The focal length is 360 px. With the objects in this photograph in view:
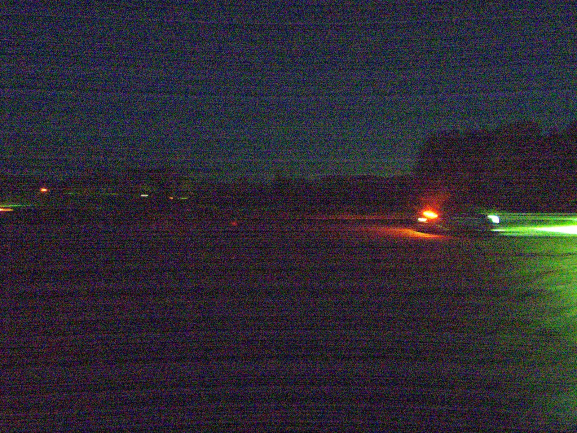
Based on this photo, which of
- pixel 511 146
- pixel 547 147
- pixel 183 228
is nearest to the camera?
pixel 183 228

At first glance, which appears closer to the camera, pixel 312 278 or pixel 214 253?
pixel 312 278

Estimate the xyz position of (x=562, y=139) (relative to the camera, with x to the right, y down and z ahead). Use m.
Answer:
(35.25, -9.56, 44.16)

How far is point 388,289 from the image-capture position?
666cm

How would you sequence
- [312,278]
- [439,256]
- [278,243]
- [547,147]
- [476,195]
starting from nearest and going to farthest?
[312,278], [439,256], [278,243], [547,147], [476,195]

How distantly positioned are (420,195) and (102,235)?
67.8 m

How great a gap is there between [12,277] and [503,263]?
40.7ft

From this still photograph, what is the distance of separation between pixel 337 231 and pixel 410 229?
15.6 ft

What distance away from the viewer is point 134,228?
22.7 meters

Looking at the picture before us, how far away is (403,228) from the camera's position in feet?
74.1

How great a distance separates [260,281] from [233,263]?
9.52 ft

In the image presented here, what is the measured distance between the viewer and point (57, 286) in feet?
23.5

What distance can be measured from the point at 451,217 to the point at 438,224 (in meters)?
0.88

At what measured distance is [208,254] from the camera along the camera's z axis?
490 inches

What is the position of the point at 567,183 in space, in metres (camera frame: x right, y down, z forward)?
(38.96, -4.38, 47.78)

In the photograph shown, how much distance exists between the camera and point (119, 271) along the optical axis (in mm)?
8610

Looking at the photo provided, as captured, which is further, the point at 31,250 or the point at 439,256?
the point at 31,250

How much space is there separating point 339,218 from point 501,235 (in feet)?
36.9

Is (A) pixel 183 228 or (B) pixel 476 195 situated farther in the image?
(B) pixel 476 195

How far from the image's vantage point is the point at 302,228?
23.0 meters

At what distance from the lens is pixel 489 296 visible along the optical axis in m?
6.03

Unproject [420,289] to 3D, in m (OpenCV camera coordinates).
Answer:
(2.56, 1.36, 6.73)

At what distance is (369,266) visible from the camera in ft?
31.3
